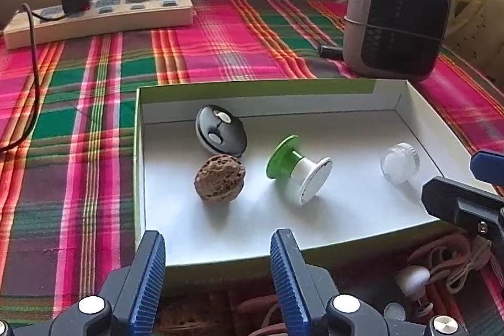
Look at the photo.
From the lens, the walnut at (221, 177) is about 7.7 inches away.
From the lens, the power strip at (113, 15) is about 15.2 inches away.
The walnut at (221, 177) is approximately 1.1 inches in width.
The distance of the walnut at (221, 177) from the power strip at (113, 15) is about 11.6 inches.
